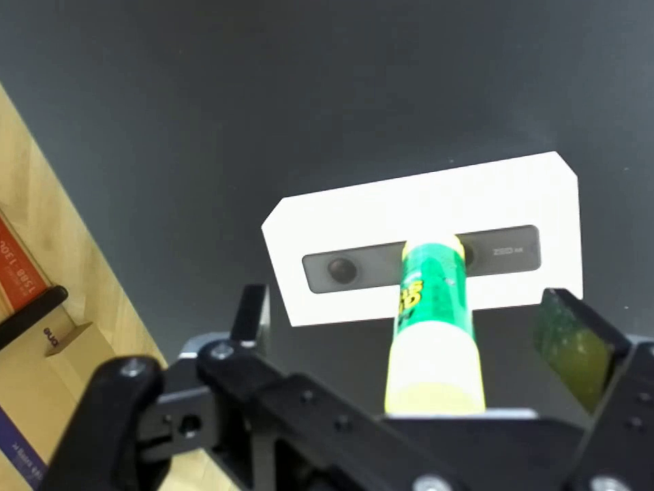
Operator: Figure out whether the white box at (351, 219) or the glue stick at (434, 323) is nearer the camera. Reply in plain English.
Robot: Measured from the camera, the closer of the glue stick at (434, 323) and the white box at (351, 219) is the glue stick.
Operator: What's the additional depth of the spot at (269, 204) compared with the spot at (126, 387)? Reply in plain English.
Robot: In this image, the spot at (269, 204) is behind the spot at (126, 387) by roughly 21.3 centimetres.
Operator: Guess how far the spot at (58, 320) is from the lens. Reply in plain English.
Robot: The spot at (58, 320) has a depth from the camera of 136.6 centimetres.
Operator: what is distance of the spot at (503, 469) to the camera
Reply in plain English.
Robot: The distance from the camera to the spot at (503, 469) comes out to 8.4 centimetres.
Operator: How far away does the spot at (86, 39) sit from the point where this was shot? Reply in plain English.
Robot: The spot at (86, 39) appears at a camera distance of 29.0 centimetres.
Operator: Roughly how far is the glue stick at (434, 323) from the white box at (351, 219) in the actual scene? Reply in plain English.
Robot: Measured in 3D, the distance from the glue stick at (434, 323) to the white box at (351, 219) is 10.3 centimetres.
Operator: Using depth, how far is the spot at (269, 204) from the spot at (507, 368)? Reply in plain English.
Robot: The segment joining the spot at (269, 204) and the spot at (507, 368) has a length of 18.9 centimetres.
